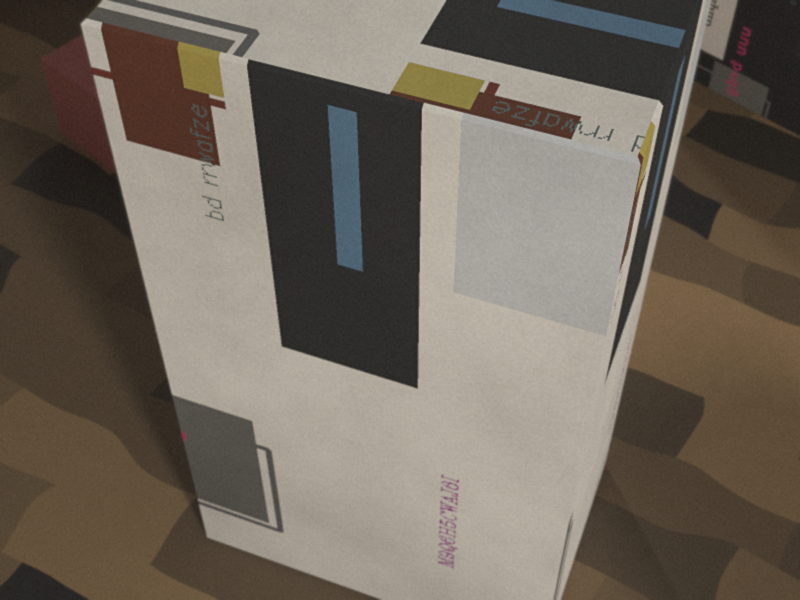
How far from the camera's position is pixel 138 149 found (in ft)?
0.727

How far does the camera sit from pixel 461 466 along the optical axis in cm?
25.9

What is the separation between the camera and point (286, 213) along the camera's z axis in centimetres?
21.9

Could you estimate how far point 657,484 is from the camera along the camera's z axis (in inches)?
13.57

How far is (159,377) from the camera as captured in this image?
37.0 cm

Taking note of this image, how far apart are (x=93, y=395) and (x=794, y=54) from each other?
261 mm

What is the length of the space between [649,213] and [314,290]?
0.214ft

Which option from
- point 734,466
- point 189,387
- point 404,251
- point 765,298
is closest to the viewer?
point 404,251

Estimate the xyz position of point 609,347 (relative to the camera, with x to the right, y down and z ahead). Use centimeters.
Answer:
(3.9, 0.9, 22.7)

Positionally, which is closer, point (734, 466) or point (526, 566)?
point (526, 566)

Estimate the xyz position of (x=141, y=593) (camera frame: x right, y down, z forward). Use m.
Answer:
(-0.069, 0.078, 0.323)

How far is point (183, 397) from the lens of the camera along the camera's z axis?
0.924ft

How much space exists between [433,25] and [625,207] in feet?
0.147

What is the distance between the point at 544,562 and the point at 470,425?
0.159 ft

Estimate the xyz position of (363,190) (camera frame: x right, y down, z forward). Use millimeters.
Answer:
(-6, -19, 207)

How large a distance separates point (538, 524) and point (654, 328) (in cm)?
13.4

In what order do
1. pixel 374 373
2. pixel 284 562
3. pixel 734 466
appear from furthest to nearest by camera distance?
pixel 734 466 > pixel 284 562 > pixel 374 373

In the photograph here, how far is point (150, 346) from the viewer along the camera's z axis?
37.8cm

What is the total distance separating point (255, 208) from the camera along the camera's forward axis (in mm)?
221

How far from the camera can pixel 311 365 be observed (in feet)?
0.827

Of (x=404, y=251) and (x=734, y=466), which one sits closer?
(x=404, y=251)

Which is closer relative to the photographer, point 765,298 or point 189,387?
point 189,387
